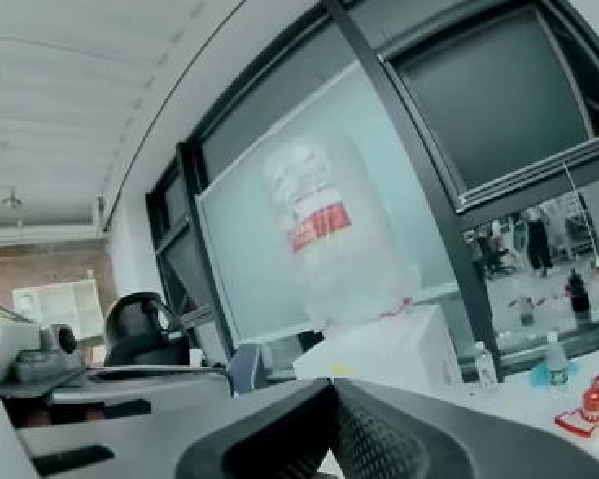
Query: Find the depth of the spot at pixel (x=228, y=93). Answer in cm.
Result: Approx. 185.5 cm.
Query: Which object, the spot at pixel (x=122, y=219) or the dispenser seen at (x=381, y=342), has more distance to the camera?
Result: The spot at pixel (x=122, y=219).
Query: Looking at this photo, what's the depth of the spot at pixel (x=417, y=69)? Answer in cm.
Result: Approx. 101.8 cm.
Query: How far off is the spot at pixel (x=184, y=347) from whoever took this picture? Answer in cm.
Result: Approx. 87.0 cm.
